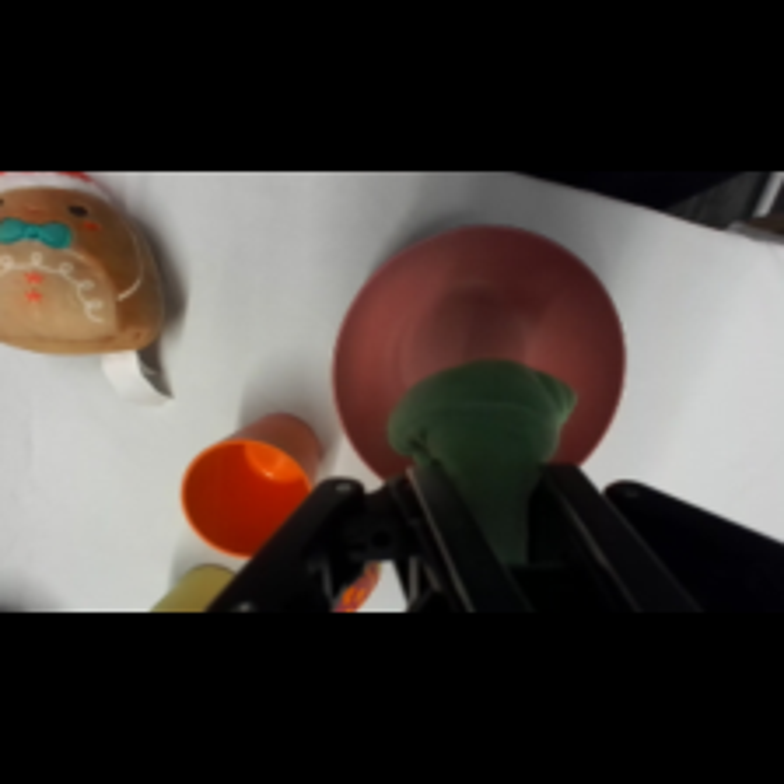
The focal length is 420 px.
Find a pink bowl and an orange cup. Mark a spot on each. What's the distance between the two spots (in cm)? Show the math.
Pink bowl: at (460, 299), depth ≈ 29.5 cm
Orange cup: at (239, 495), depth ≈ 30.0 cm
Gap in the image plane ≈ 20.8 cm
Depth gap = 30.0 - 29.5 = 0.5 cm
Distance = sqrt(gap in the image plane^2 + depth gap^2) = sqrt(20.8^2 + 0.5^2) = 20.8 cm
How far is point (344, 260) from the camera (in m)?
0.293
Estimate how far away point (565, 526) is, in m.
0.094
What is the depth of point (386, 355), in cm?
29.9
